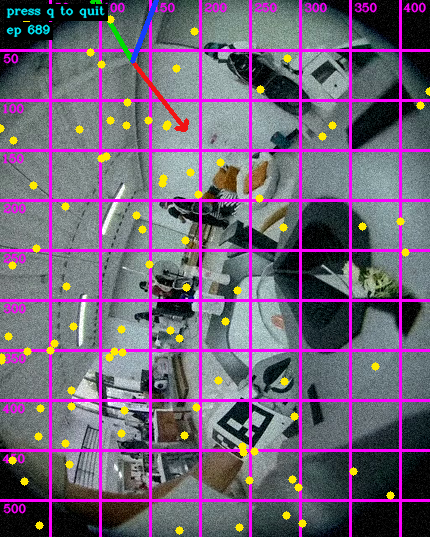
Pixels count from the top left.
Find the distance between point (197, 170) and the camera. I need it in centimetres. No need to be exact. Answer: 258 centimeters
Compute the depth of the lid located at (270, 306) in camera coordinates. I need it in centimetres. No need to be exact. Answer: 37 centimeters
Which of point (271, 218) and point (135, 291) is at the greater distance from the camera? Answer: point (135, 291)
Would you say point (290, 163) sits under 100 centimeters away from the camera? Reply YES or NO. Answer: NO
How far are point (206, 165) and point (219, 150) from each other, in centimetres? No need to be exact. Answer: 65 centimeters
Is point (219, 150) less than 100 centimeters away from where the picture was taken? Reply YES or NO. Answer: NO
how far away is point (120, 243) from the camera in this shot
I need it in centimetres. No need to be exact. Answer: 333 centimeters
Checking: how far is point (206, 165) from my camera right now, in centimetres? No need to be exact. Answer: 239 centimeters
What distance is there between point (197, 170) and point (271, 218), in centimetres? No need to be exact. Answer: 298 centimeters
